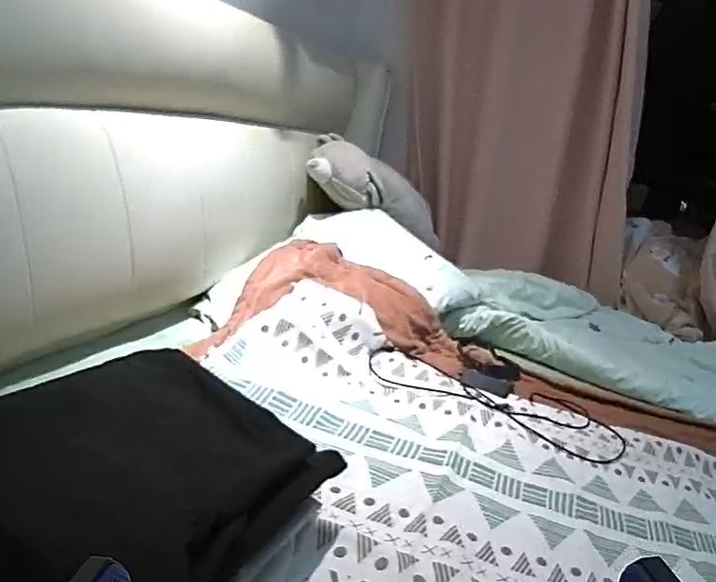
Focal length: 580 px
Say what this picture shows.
It shows a bed with a padded headboard, rumpled bedding, a folded dark garment, a coiled cable and a plush toy.
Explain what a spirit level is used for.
A spirit level is used to check whether a surface is perfectly horizontal or vertical.
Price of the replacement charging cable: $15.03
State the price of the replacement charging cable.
The replacement charging cable costs $15.03.
Which lies at the greater depth: the spot at pixel (245, 3) or the spot at pixel (400, 105)?
the spot at pixel (400, 105)
How far does the folded black garment at (112, 482) lie from the point of view of this shot? I need it in feet.
about 1.4 feet
Depth order question: does the mint duvet at (651, 350) come after the orange cloth at (349, 283) going away from the camera?
yes
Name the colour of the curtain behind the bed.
The curtain is a dusty pink.
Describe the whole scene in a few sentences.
A bed with a padded headboard is covered with several layers of bedding, including one with a geometric pattern. A folded black cloth item and a black cable with a small dark box lie on top, and a grey plush toy rests by the pillow. A pinkish curtain hangs behind the bed, next to a dark area on the right.
So how far away from us is the padded headboard at (65, 189) in this picture? I need it in feet.
about 2.6 feet
